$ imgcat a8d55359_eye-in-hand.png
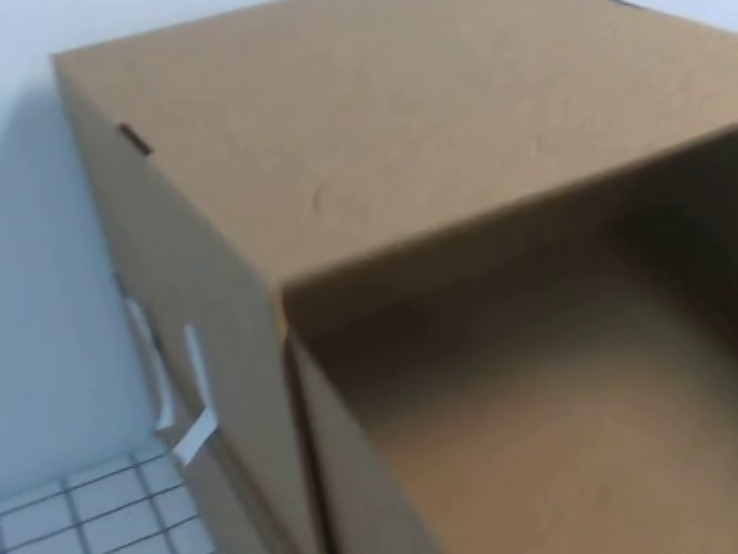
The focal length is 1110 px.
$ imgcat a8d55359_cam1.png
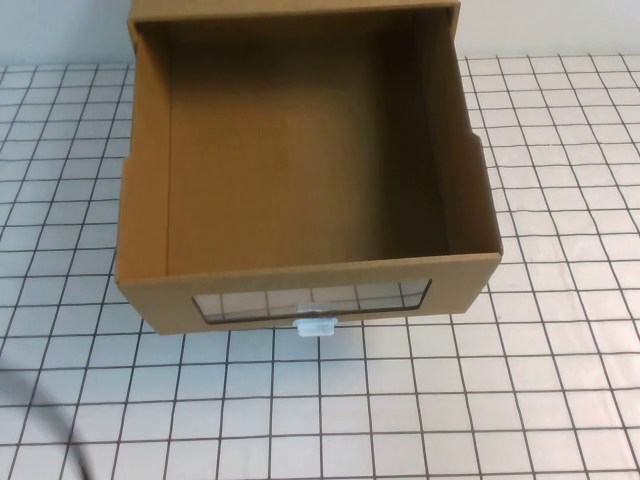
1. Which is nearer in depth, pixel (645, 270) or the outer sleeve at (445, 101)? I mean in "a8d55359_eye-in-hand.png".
The outer sleeve at (445, 101)
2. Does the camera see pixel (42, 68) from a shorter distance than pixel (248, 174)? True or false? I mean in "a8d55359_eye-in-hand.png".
False
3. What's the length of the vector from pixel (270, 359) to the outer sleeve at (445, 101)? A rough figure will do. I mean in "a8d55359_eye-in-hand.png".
Roughly 0.13 metres
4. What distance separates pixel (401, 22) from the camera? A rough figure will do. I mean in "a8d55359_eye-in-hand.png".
Roughly 0.51 metres
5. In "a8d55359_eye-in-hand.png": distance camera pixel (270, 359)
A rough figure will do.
Roughly 0.35 metres
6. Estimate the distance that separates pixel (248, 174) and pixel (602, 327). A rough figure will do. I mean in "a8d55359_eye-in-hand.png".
Roughly 0.23 metres
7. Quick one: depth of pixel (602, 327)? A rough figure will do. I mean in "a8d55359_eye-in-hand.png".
Roughly 0.54 metres
